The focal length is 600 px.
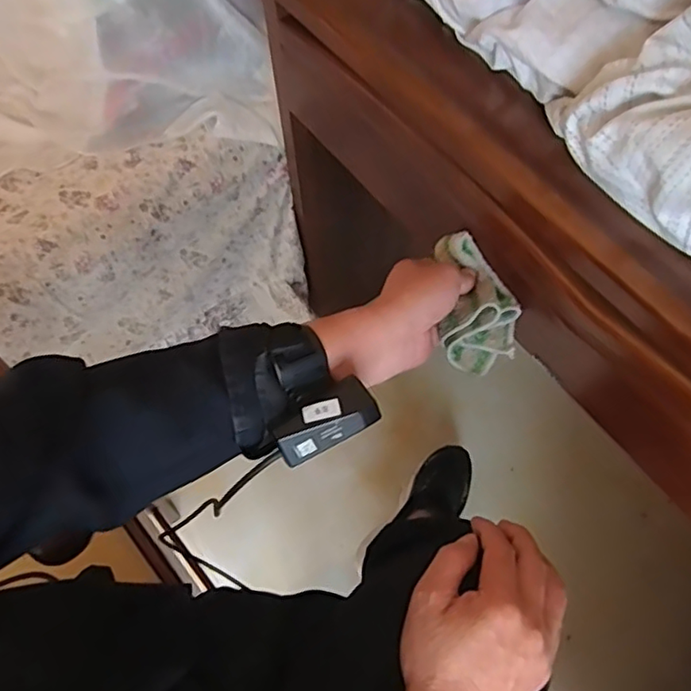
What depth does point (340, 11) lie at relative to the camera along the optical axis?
57.4 centimetres

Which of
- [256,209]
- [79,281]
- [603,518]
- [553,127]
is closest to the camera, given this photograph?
[553,127]

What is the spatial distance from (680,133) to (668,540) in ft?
2.92

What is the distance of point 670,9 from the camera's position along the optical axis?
14.84 inches

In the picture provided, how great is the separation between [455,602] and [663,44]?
1.213ft

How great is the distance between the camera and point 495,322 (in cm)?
50.3

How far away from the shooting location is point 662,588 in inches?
39.14

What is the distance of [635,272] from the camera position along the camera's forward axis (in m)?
0.43

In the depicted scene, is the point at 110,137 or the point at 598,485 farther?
the point at 598,485

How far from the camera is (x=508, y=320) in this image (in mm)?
510

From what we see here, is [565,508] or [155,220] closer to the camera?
[155,220]

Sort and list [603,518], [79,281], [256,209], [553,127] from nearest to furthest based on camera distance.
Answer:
[553,127] < [79,281] < [256,209] < [603,518]

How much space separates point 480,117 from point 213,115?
1.324 feet

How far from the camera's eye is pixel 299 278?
961 millimetres

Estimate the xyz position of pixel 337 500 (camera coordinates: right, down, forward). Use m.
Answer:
(-0.015, 0.277, 1.070)

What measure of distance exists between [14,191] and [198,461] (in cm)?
55.5

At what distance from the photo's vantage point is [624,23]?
0.40m

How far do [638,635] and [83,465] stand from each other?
0.98 m

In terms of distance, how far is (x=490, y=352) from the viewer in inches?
20.35

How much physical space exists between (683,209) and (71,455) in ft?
1.27

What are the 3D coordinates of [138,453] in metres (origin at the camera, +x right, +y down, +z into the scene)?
(-0.125, 0.065, 0.362)

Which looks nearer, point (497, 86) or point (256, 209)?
point (497, 86)

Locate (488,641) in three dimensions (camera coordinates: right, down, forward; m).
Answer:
(0.087, 0.180, 0.366)
